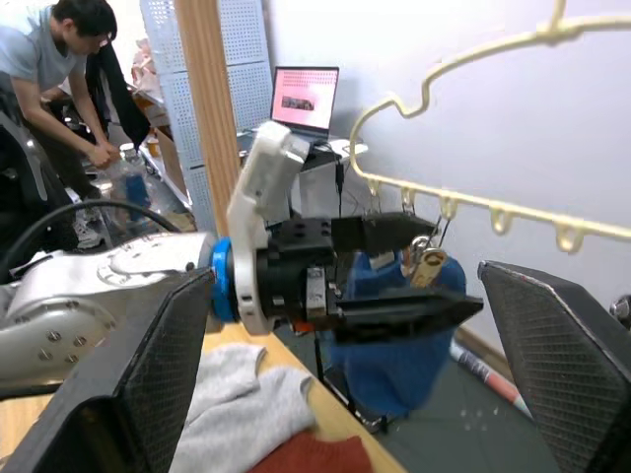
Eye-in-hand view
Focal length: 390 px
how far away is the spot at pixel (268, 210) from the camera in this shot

8 in

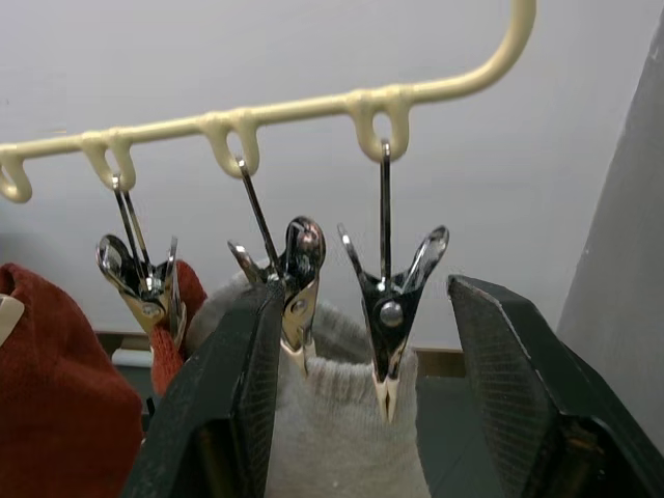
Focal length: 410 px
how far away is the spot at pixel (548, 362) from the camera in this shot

3 in

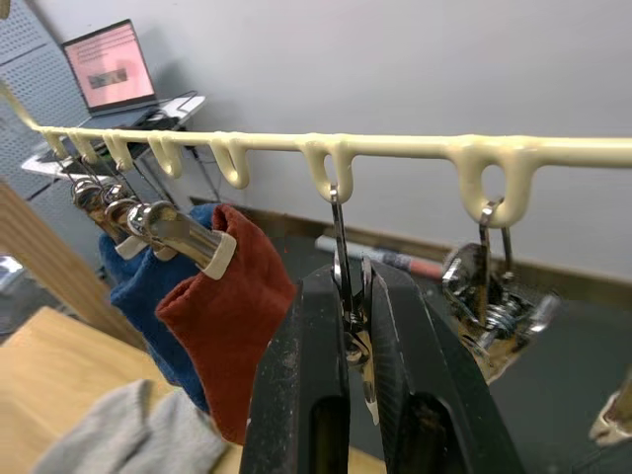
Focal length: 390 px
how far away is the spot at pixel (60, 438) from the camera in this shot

16 in

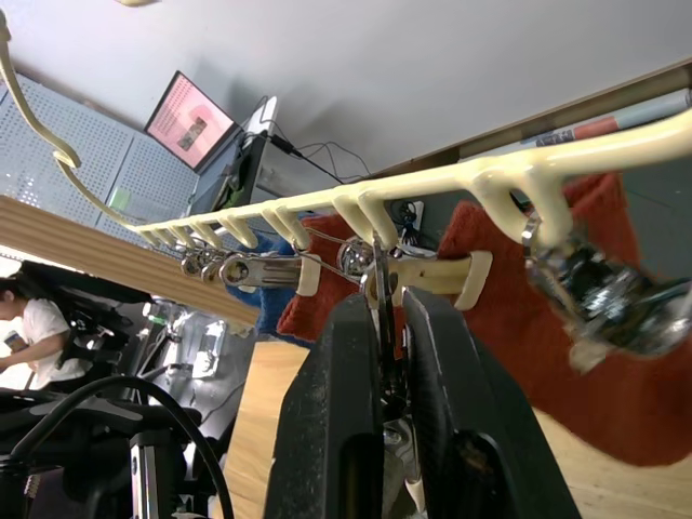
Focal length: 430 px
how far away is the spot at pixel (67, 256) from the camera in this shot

15 in

